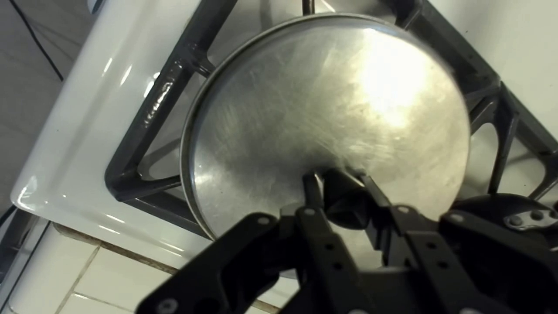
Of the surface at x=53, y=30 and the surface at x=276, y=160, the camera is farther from the surface at x=53, y=30.
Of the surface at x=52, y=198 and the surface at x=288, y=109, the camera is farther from the surface at x=52, y=198.
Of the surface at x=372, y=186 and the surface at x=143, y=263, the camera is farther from the surface at x=143, y=263.
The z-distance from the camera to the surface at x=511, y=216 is 24.3 cm.
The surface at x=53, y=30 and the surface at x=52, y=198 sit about 104.7 cm from each other.
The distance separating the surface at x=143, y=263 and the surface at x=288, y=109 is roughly 22.6 cm.
